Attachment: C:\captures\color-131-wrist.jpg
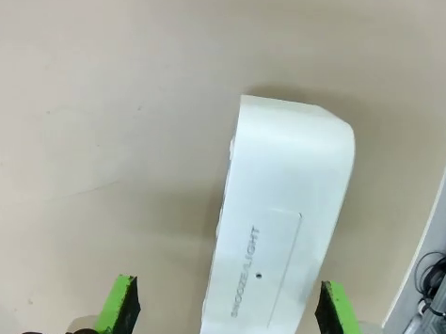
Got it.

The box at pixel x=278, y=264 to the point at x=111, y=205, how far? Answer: About 12.1 centimetres.
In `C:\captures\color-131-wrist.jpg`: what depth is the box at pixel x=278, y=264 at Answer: About 13.9 centimetres.
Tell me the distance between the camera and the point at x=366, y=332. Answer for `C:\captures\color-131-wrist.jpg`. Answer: About 9.7 centimetres.
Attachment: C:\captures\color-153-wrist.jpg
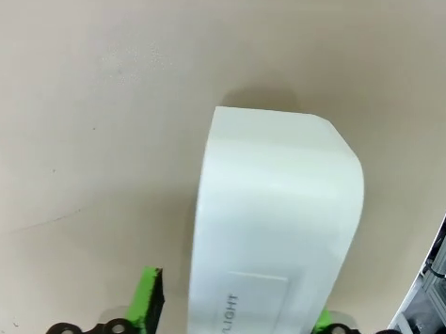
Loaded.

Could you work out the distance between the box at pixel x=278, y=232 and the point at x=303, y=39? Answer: About 9.1 centimetres.
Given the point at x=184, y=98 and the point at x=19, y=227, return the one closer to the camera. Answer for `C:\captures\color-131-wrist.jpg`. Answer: The point at x=184, y=98.
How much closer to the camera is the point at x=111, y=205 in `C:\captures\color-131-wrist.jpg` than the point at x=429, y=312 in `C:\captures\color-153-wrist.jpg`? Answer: 118.8 centimetres.
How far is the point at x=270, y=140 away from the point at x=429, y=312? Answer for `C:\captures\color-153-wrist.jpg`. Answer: About 182.6 centimetres.
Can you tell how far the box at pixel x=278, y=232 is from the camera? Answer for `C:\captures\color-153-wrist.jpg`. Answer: About 8.7 centimetres.
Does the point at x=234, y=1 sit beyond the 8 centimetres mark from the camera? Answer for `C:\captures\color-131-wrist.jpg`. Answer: Yep.
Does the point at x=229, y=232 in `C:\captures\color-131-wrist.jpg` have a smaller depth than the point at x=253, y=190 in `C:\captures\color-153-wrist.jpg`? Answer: Nope.
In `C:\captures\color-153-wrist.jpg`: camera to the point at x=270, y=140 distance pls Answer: About 9.4 centimetres.
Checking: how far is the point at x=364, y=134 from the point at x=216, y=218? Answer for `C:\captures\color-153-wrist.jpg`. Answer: About 10.4 centimetres.
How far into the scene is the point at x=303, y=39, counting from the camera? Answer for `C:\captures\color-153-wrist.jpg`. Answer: About 13.8 centimetres.
